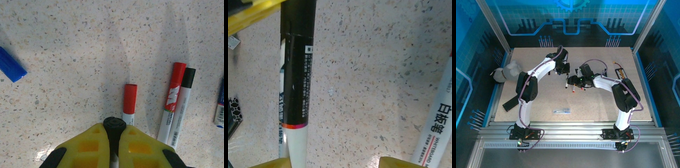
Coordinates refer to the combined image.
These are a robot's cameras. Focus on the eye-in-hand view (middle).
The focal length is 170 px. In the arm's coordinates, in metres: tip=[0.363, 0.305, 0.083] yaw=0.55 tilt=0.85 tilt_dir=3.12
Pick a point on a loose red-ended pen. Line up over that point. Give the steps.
Loose red-ended pen: at (447, 96)
Where the gripper would land: (391, 140)
Offset right in the picture ≈ 0.041 m
Offset up in the picture ≈ 0.037 m
Picture right, in the arm's axes = (cos(yaw), sin(yaw)) = (cos(0.55), sin(0.55)) = (0.853, 0.523)
Picture up, in the arm's axes = (-sin(yaw), cos(yaw)) = (-0.523, 0.853)
Move = offset right × picture right + offset up × picture up = 0.041 × (0.853, 0.523) + 0.037 × (-0.523, 0.853) = (0.016, 0.053) m
New position = tip + move = (0.363, 0.305) + (0.016, 0.053) = (0.379, 0.358) m
Distance to move = √(0.016² + 0.053²) = 0.055 m
Lined up to begin with (within 0.02 m)? 0.055 ≥ 0.02, so no
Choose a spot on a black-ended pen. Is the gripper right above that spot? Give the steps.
Black-ended pen: at (296, 83)
Where the gripper would land: (391, 140)
Offset right in the picture ≈ -0.003 m
Offset up in the picture ≈ 0.044 m
Picture right, in the arm's axes = (cos(yaw), sin(yaw)) = (cos(0.55), sin(0.55)) = (0.853, 0.523)
Picture up, in the arm's axes = (-sin(yaw), cos(yaw)) = (-0.523, 0.853)
Move = offset right × picture right + offset up × picture up = -0.003 × (0.853, 0.523) + 0.044 × (-0.523, 0.853) = (-0.026, 0.036) m
New position = tip + move = (0.363, 0.305) + (-0.026, 0.036) = (0.337, 0.341) m
Distance to move = √((-0.026)² + 0.036²) = 0.044 m
Lined up (within 0.02 m)? 0.044 ≥ 0.02, so no
